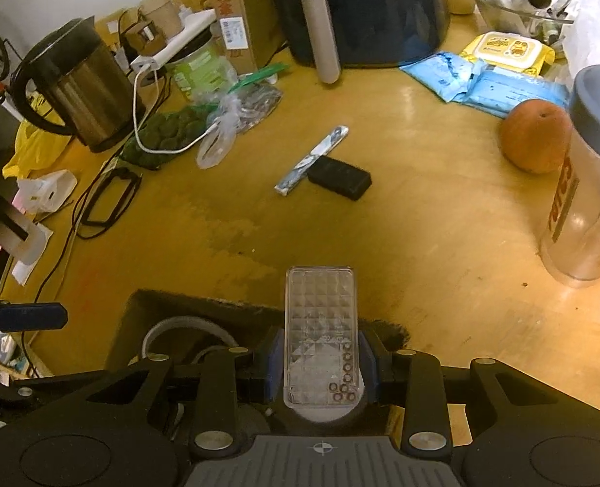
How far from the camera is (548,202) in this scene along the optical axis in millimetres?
299

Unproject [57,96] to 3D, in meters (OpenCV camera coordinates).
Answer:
(-0.465, -0.278, 0.537)

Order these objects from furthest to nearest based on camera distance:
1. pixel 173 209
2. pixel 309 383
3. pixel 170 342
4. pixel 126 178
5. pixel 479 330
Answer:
pixel 126 178 > pixel 173 209 > pixel 170 342 > pixel 479 330 > pixel 309 383

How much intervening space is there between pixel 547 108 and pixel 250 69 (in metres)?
0.461

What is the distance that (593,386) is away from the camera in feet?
0.657

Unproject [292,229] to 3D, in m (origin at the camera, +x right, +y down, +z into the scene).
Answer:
(-0.008, -0.015, 0.379)

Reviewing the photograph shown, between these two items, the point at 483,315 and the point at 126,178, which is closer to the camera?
the point at 483,315

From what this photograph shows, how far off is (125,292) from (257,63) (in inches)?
16.56

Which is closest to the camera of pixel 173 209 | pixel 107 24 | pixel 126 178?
pixel 173 209

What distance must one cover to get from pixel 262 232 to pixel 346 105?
219 mm

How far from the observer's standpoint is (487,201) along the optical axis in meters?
0.324

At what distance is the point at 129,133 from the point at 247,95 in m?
0.288

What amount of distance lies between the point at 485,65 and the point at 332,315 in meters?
0.414

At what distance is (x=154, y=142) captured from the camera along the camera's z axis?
504 mm

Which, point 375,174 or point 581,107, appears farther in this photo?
point 375,174

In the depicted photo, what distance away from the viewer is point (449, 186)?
1.141 feet

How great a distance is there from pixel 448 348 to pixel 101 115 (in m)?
0.698

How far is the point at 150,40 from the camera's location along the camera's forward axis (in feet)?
1.475

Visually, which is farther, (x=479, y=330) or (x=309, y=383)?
(x=479, y=330)

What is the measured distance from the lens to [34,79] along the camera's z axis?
0.495m

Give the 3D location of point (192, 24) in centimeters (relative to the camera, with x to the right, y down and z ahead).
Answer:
(-18.2, -36.0, 50.3)

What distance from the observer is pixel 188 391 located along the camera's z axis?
8.9 centimetres

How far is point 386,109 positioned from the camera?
17.42 inches
